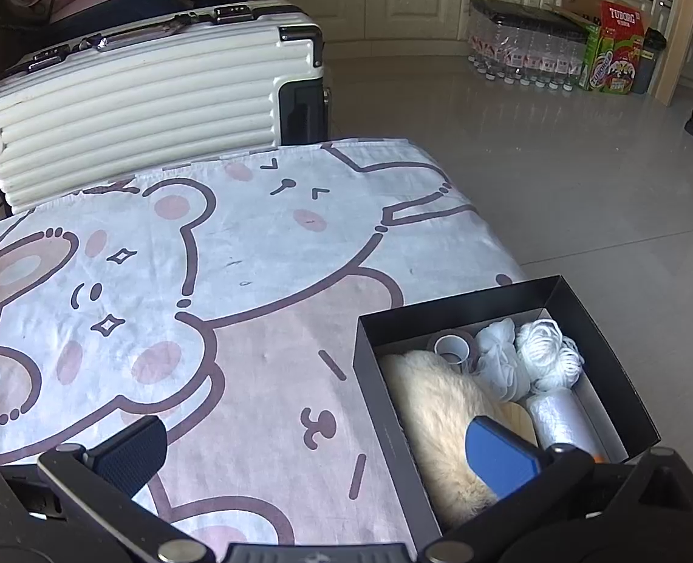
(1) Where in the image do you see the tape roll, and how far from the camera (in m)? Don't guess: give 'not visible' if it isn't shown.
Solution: (454,345), 0.38 m
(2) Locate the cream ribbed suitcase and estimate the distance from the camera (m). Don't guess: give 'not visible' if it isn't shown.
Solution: (147,102), 0.52 m
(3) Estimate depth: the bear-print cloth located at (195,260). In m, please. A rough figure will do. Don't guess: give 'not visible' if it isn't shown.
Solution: The depth is 0.48 m.
